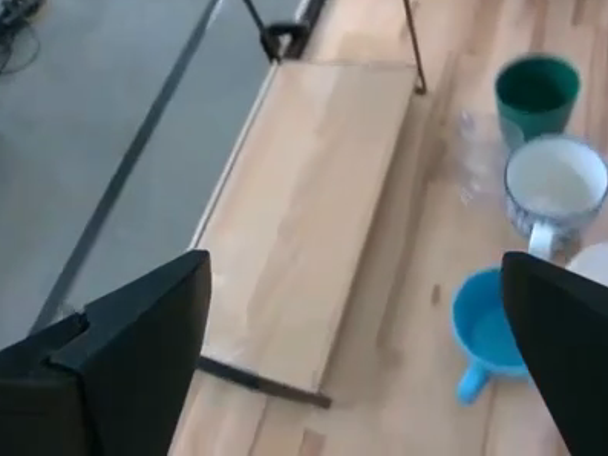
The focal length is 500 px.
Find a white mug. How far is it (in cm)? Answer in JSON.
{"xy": [558, 173], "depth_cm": 44.1}
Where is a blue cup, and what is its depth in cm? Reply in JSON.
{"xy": [483, 331], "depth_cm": 47.8}
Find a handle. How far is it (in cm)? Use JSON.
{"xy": [477, 377], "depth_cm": 39.1}
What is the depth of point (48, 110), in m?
2.33
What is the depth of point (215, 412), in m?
0.53
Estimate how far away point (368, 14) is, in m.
0.75
